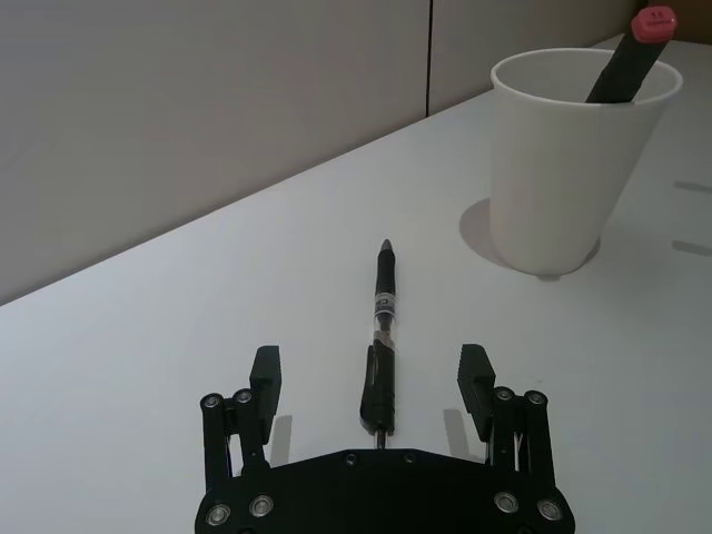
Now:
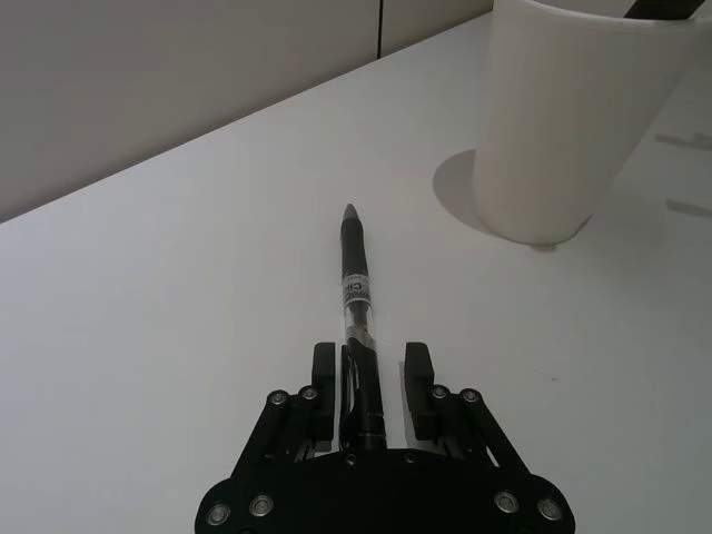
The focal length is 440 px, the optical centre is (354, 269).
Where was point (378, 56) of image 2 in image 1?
[426, 114]
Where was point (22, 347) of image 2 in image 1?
[141, 338]
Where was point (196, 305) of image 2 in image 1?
[263, 314]
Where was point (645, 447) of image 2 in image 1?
[614, 440]
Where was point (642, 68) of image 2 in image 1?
[604, 137]
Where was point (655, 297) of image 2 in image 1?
[646, 322]
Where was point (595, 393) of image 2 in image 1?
[577, 396]
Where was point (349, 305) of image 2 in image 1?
[378, 315]
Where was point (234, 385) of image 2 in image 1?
[288, 373]
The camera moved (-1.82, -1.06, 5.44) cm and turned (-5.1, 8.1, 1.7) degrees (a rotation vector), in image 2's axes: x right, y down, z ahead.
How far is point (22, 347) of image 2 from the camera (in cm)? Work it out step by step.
Match in image 1: (141, 338)
Lens distortion: small
Without the rotation = (141, 338) rotated by (5.1, -8.1, -1.7) degrees = (63, 310)
Disparity in x = 63 - 22 = 41 px
Pixels from centre = 63 - 354 = -291 px
Depth = (focal length * move right - pixels from centre * move ahead) / disparity = (440 * (-1.82) - (-291) * 5.44) / 41 = (-800.8 - (-1583.04)) / 41 = 782.24 / 41 = 19.1 cm
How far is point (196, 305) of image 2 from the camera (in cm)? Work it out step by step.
Match in image 1: (263, 314)
Lens distortion: small
Without the rotation = (263, 314) rotated by (5.1, -8.1, -1.7) degrees = (197, 279)
Disparity in y = 279 - 305 = -26 px
Pixels from centre = 279 - 269 = 10 px
Depth = (focal length * move down - pixels from centre * move ahead) / disparity = (440 * (-1.06) - 10 * 5.44) / (-26) = (-466.4 - 54.4) / (-26) = -520.8 / (-26) = 20.0 cm
